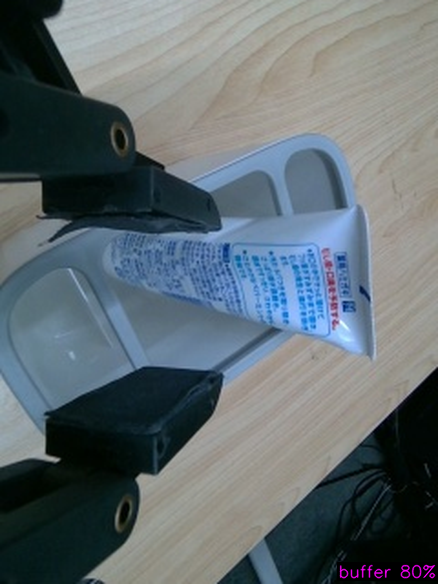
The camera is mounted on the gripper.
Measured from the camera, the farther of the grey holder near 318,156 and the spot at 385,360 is the spot at 385,360.
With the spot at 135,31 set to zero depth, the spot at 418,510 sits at 55.4 inches.
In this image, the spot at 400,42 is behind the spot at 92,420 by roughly 9.5 inches.
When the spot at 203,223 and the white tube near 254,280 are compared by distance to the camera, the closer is the spot at 203,223.
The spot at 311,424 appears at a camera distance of 14.3 inches.
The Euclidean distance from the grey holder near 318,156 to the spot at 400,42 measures 9.7 inches.
